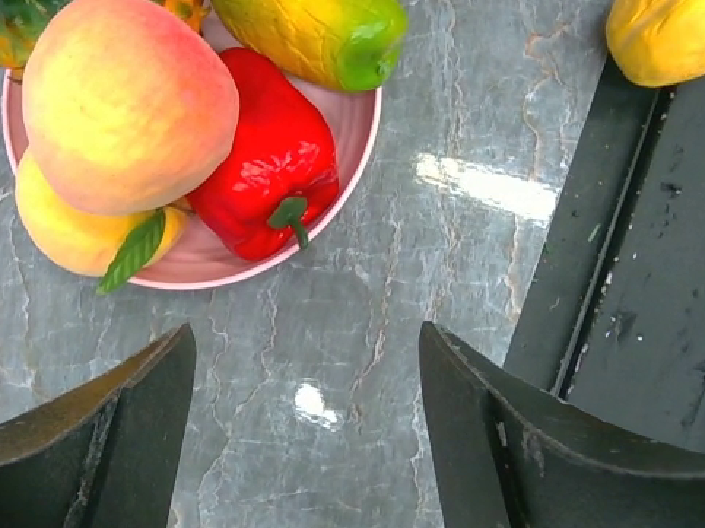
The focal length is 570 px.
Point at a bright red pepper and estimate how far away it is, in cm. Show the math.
Position in the image: (276, 181)
Edge pixels: (248, 258), (289, 82)
Apparent size = √((289 - 248)² + (258 - 82)²) = 181 px
Real size ≈ 8.3 cm
Distance = focal length × real size / apparent size = 570 × 8.3 / 181 = 26.1 cm
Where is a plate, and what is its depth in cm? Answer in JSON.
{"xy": [197, 264], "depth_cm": 29.7}
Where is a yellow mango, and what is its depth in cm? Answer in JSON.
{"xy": [691, 13], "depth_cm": 25.1}
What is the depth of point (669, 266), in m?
0.290
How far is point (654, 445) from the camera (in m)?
0.074
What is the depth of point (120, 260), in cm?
24.1
